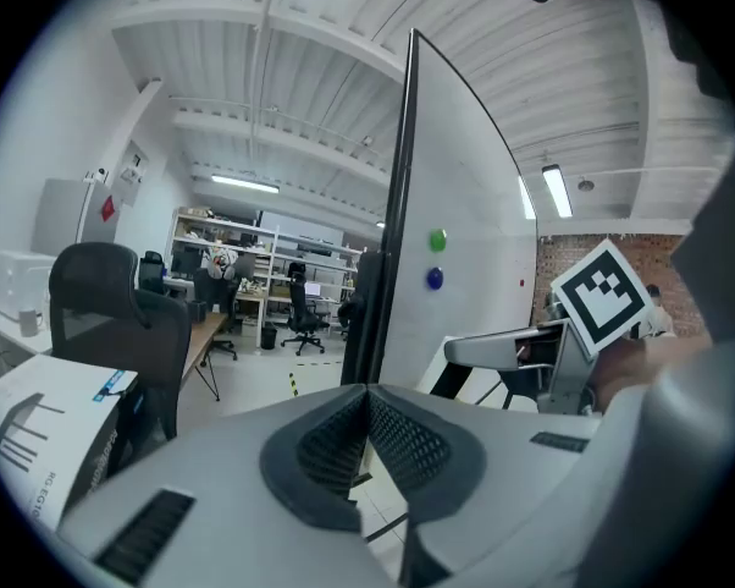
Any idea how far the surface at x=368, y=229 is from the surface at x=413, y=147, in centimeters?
477.0 cm
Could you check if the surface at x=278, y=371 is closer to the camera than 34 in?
No
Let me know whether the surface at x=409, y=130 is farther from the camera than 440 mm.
No
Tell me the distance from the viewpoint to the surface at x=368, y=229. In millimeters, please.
4719 mm
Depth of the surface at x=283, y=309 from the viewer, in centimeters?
416.2 cm
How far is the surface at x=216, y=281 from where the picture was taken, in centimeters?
163.1 cm
